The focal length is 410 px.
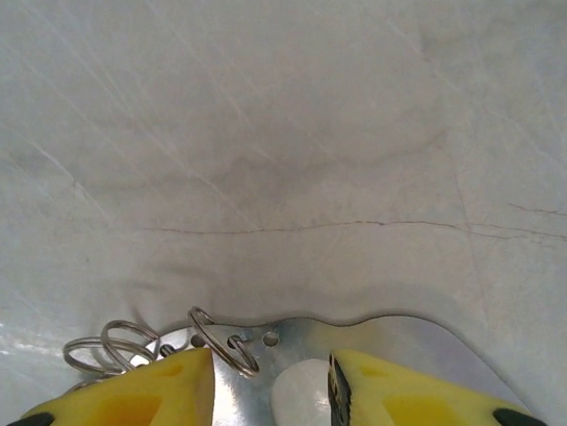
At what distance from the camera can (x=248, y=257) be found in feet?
0.353

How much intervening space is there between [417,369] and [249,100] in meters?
0.086

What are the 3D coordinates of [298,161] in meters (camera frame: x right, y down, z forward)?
(0.004, -0.013, 0.103)

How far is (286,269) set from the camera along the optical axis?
109 millimetres

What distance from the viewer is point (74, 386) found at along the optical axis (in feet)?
0.370

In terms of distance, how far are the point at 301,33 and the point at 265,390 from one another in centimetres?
9.5

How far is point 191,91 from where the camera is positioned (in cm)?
9.9

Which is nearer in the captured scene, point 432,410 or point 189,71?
point 432,410

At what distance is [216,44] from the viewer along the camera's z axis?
0.319ft

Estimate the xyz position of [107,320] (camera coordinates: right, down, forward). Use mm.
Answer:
(-48, 30, 110)

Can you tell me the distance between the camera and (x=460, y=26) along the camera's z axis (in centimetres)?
9.9

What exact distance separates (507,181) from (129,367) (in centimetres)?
11.3

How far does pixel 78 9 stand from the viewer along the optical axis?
0.310 ft

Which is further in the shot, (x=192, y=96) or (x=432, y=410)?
(x=192, y=96)

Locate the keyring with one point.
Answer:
[394,333]

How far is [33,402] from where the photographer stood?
11.4 cm
